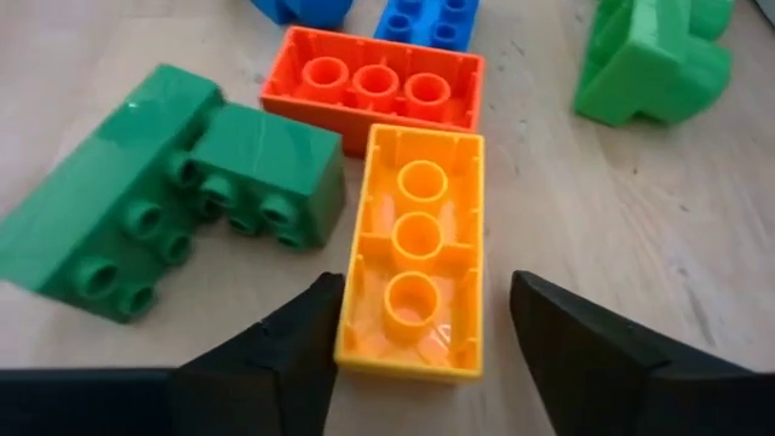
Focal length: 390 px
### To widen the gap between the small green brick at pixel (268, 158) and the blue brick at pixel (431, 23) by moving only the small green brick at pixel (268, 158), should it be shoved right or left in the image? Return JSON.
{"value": "left"}

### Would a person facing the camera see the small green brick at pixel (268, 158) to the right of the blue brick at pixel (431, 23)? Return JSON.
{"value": "yes"}

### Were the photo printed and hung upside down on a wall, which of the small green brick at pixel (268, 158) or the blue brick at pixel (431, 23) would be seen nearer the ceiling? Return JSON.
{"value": "the small green brick"}

